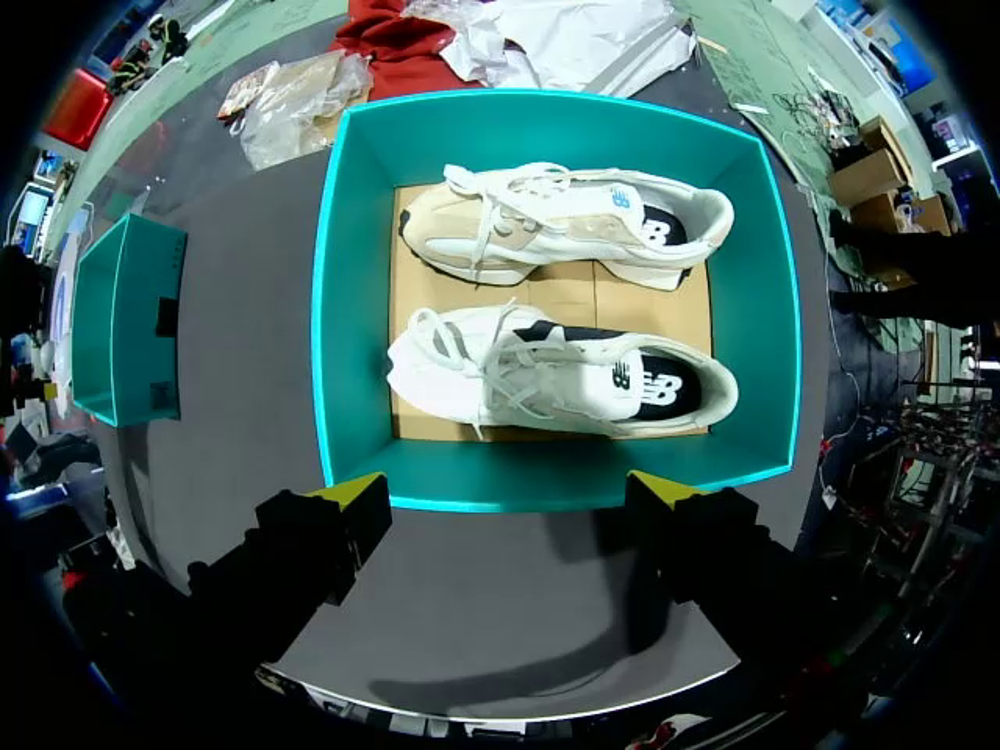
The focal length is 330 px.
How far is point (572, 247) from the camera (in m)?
0.238
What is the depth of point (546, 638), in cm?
34.1
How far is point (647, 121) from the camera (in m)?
0.200
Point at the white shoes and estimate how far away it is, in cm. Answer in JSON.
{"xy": [563, 374], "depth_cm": 23.1}
